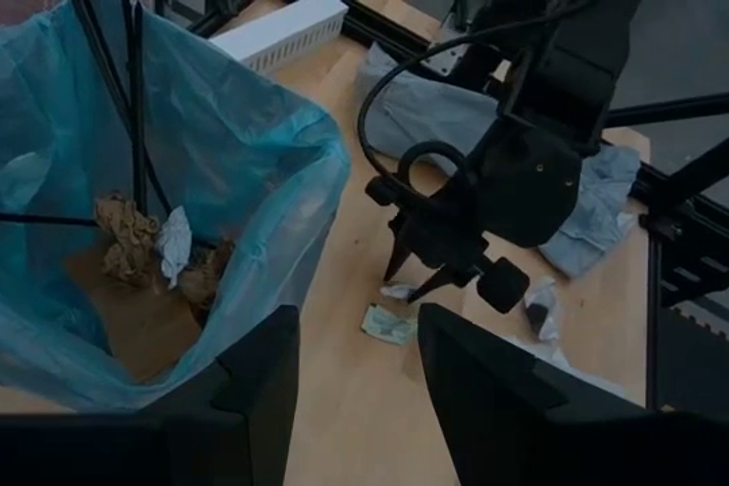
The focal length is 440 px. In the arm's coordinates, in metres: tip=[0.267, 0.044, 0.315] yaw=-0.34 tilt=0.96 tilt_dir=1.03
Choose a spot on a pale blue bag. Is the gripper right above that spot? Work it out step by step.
Pale blue bag: at (11, 141)
Where the gripper would land: (230, 469)
Error right in the picture ≈ -0.162 m
Error up in the picture ≈ 0.141 m
Picture right, in the arm's axes = (cos(yaw), sin(yaw)) = (cos(-0.34), sin(-0.34)) = (0.943, -0.333)
Picture up, in the arm's axes = (-sin(yaw), cos(yaw)) = (0.333, 0.943)
Move = error right · picture right + error up · picture up = -0.162 · (0.943, -0.333) + 0.141 · (0.333, 0.943) = (-0.106, 0.187) m
Target = tip + move = (0.267, 0.044) + (-0.106, 0.187) = (0.161, 0.231) m
Distance to move = √((-0.106)² + 0.187²) = 0.215 m
Lined up (within 0.02 m)? 0.215 ≥ 0.02, so no
